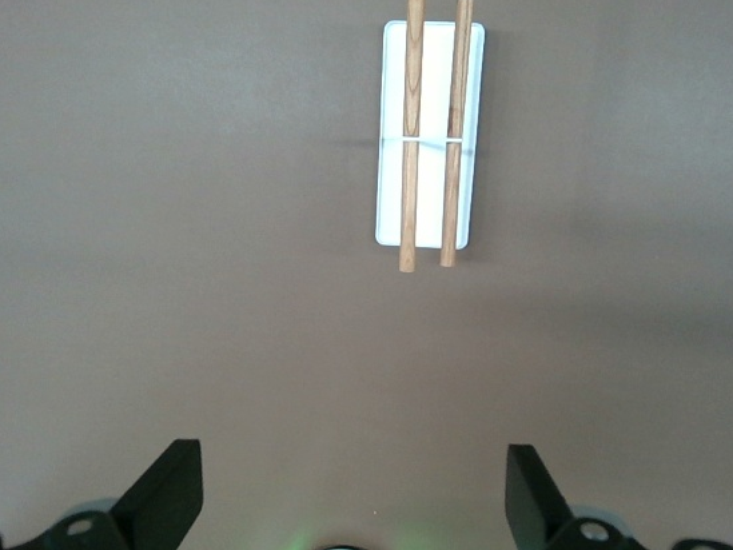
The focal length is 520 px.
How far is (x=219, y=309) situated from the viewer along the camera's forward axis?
65.2 centimetres

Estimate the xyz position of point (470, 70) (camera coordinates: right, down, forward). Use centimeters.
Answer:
(11.2, -21.9, 54.9)

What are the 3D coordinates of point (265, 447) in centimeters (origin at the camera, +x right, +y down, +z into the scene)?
(-13.5, 23.0, 69.2)

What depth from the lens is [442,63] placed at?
55.2 cm

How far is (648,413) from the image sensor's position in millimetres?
622

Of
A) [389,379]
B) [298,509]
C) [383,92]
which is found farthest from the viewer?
[298,509]

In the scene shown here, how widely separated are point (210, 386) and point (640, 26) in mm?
652

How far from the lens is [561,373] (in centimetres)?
62.2

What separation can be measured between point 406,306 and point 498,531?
1.116 ft

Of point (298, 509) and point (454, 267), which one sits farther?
point (298, 509)

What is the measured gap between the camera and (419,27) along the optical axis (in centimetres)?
43.0

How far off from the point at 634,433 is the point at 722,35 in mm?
461

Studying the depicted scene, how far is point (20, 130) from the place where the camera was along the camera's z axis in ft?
2.048

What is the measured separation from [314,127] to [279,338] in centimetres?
25.9

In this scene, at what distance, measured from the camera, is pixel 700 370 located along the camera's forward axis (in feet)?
1.975

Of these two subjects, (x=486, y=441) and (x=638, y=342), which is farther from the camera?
(x=486, y=441)

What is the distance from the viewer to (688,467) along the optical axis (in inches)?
24.93

